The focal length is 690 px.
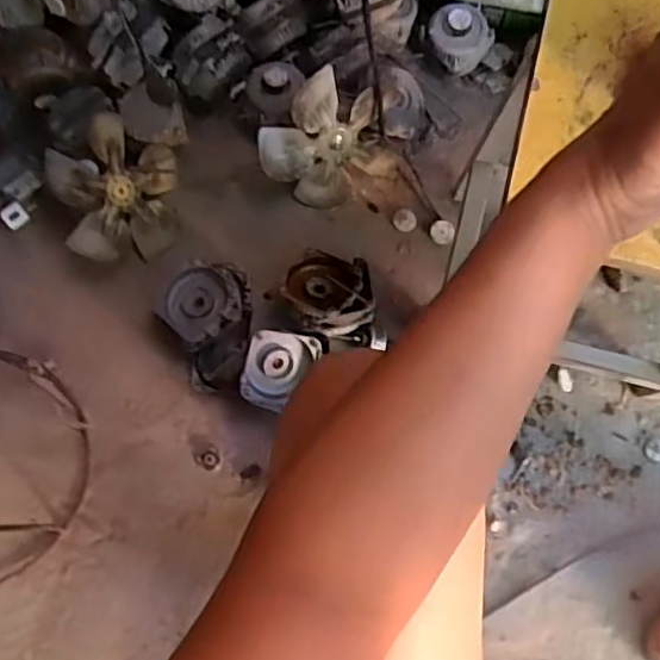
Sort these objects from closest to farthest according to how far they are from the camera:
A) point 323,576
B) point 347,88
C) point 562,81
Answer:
1. point 323,576
2. point 562,81
3. point 347,88

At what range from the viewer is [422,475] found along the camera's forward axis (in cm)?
28.3

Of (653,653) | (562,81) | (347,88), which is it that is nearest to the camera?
(562,81)

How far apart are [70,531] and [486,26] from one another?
830 millimetres

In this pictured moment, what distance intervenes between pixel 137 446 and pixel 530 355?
2.125 feet

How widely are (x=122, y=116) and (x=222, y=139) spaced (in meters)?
0.131

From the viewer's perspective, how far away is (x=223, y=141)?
918 mm

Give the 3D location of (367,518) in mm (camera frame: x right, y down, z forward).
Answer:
(15, 76, 276)

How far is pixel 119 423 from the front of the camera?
32.87 inches

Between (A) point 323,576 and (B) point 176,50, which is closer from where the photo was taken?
(A) point 323,576

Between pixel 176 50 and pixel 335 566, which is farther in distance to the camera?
pixel 176 50

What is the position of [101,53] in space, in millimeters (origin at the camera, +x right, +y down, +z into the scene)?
(-267, -324, 802)

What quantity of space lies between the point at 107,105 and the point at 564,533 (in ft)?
2.495

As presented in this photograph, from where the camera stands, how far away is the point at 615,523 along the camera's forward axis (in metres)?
0.826

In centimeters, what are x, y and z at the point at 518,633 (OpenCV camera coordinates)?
(21.4, 34.3, 77.9)

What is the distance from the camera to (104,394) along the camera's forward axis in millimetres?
844

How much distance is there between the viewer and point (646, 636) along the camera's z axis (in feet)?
2.592

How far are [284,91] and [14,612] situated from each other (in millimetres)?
698

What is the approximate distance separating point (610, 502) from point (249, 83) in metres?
0.688

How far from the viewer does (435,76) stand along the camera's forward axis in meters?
0.974

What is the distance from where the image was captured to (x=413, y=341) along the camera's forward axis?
0.296 m

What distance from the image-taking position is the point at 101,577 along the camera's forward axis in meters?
0.791
